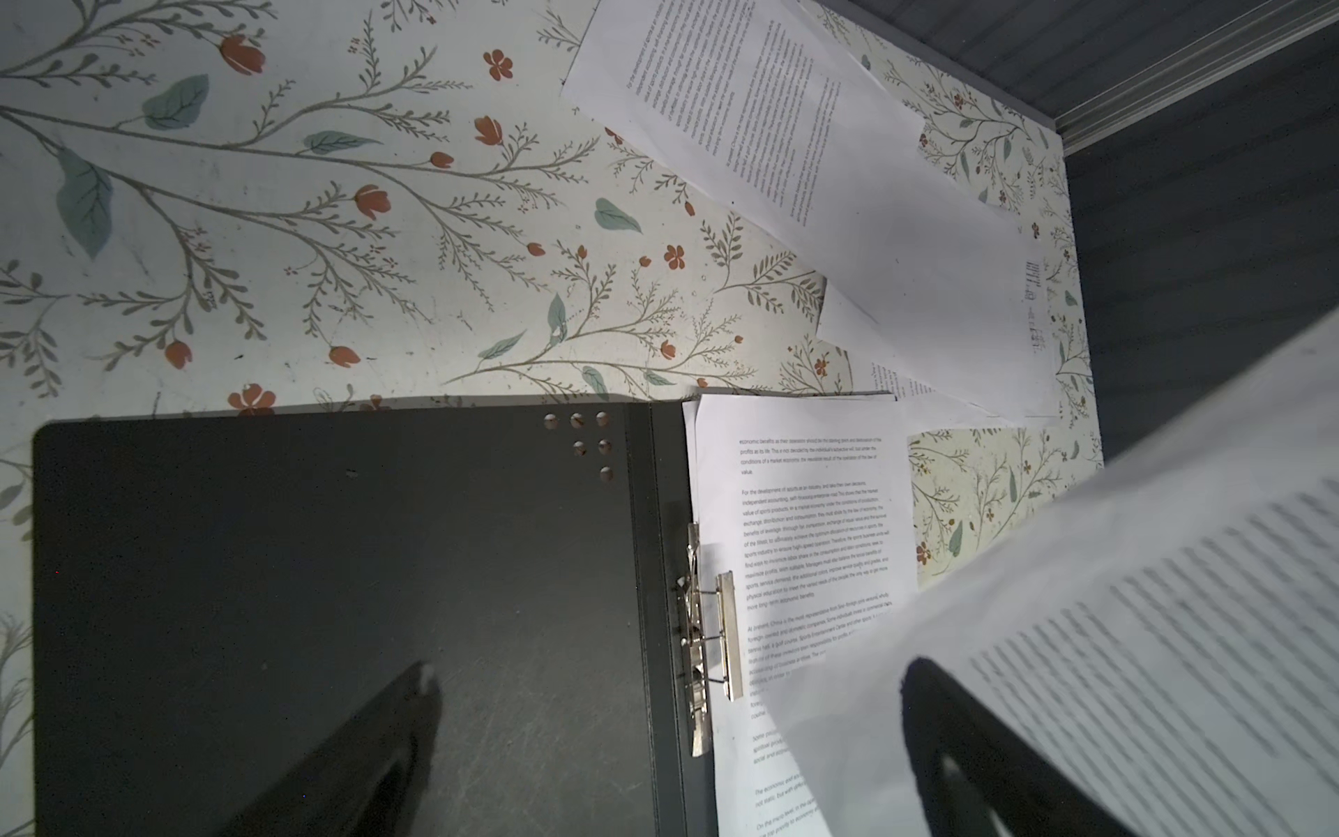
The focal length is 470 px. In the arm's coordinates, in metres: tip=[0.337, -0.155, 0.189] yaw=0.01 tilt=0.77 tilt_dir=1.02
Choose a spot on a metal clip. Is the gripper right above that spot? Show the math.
Metal clip: pixel (713, 637)
Going straight down, the gripper lands at: (514, 575)
Error right in the image ≈ 0.114 m
Error up in the image ≈ -0.039 m
Image right, in the arm's axes = (cos(yaw), sin(yaw)) = (cos(0.01), sin(0.01)) = (1.000, 0.010)
Image up, in the arm's axes = (-sin(yaw), cos(yaw)) = (-0.010, 1.000)
Move = error right · image right + error up · image up = 0.114 · (1.000, 0.010) + (-0.039) · (-0.010, 1.000) = (0.114, -0.038) m
New position = tip + move = (0.337, -0.155) + (0.114, -0.038) = (0.451, -0.193) m
Length of the move = √(0.114² + (-0.038)²) = 0.120 m
Lined up (within 0.02 m)? 0.120 ≥ 0.02, so no
